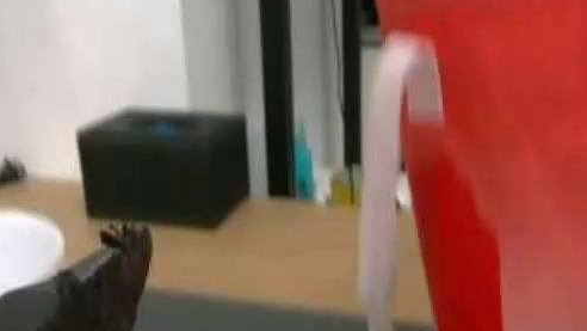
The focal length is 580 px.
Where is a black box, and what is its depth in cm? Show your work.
Position in the image: (153, 165)
Edge pixels: (81, 165), (247, 171)
Size in the image = √((247 − 81)² + (171 − 165)²) = 166 px
True size ≈ 22.6 cm
Distance = focal length × true size ÷ size in the image = 580 × 22.6 ÷ 166 = 79.0 cm
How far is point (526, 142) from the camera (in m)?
0.198
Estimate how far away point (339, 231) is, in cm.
78.3
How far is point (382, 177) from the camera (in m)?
0.240
